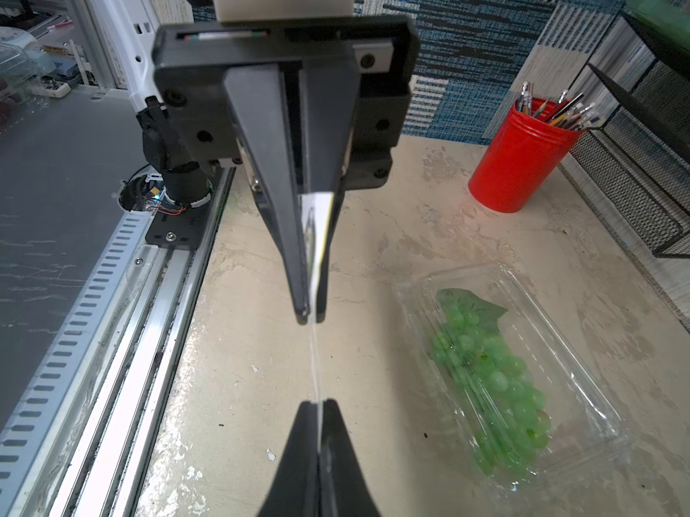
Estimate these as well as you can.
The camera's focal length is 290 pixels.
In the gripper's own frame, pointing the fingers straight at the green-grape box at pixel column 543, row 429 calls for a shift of 8.6 in right and 7.1 in down.
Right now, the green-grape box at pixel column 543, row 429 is 12.1 in from the gripper tips.
